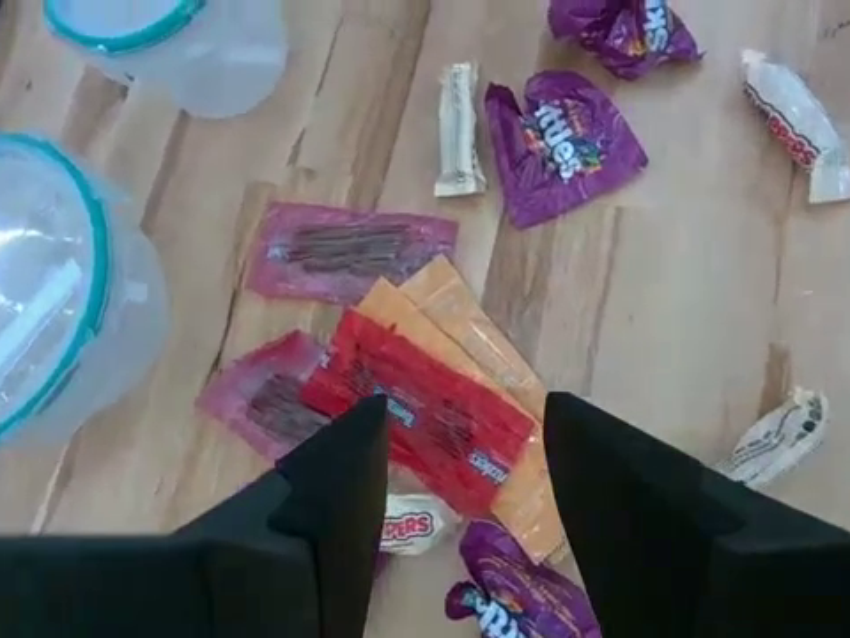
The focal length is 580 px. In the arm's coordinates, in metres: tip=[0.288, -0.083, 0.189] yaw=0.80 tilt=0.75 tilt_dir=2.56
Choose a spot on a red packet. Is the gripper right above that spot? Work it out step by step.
Red packet: pixel (441, 426)
Spot straight below the gripper: (509, 501)
Offset right in the picture ≈ -0.031 m
Offset up in the picture ≈ 0.035 m
Picture right, in the arm's axes = (cos(yaw), sin(yaw)) = (cos(0.80), sin(0.80)) = (0.697, 0.717)
Picture up, in the arm's axes = (-sin(yaw), cos(yaw)) = (-0.717, 0.697)
Move = offset right × picture right + offset up × picture up = -0.031 × (0.697, 0.717) + 0.035 × (-0.717, 0.697) = (-0.047, 0.002) m
Target = tip + move = (0.288, -0.083) + (-0.047, 0.002) = (0.241, -0.081) m
Length of the move = √((-0.047)² + 0.002²) = 0.047 m
Lined up (within 0.02 m)? 0.047 ≥ 0.02, so no
